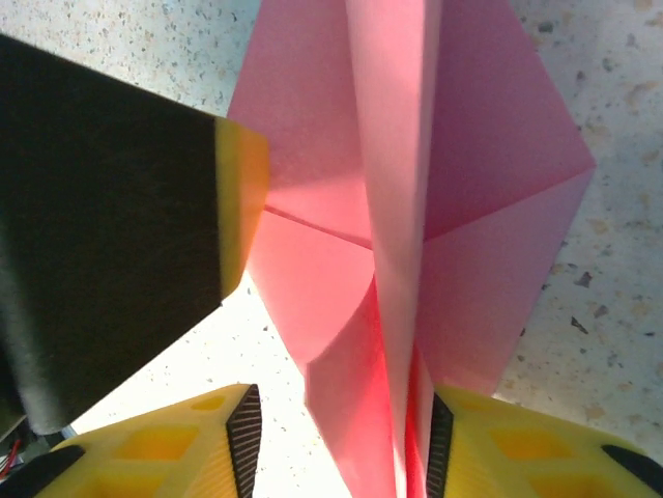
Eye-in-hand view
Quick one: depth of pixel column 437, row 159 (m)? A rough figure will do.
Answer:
0.10
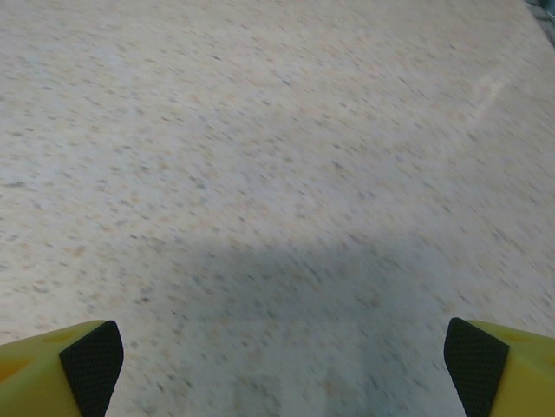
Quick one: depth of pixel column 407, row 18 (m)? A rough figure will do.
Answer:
0.31
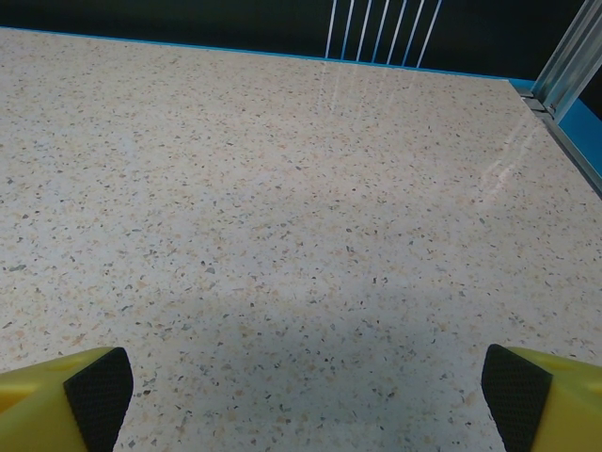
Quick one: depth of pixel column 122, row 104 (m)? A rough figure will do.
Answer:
0.30
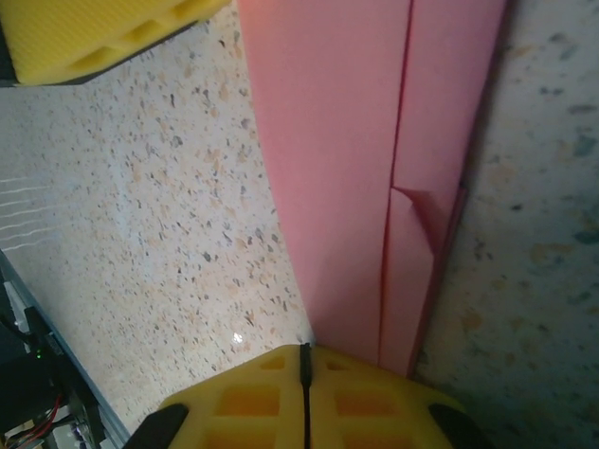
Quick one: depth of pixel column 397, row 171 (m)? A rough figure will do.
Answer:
0.06
